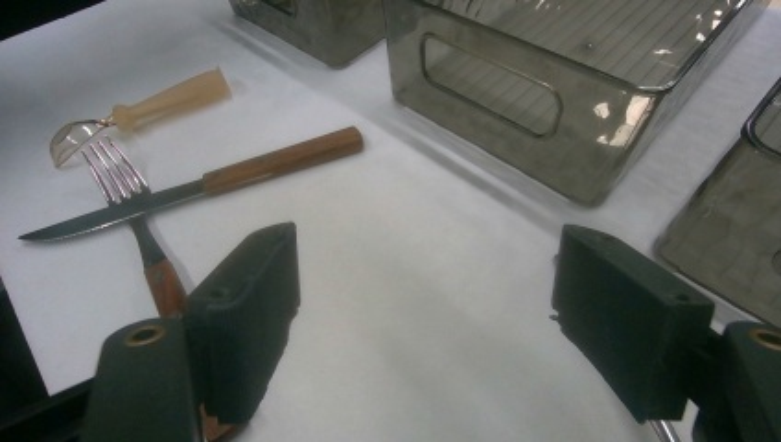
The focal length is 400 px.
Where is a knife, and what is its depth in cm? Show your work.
Location: (339, 142)
Endpoints: (33, 240), (362, 137)
Span in pixels = √((362 − 33)² + (240 − 137)²) = 345 px
True span ≈ 19.8 cm
Distance = focal length × true span ÷ span in pixels = 400 × 19.8 ÷ 345 = 23.0 cm
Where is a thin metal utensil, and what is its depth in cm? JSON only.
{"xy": [118, 177], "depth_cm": 25.1}
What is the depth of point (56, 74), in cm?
32.8
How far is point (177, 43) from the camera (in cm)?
34.1
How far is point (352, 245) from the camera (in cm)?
21.1
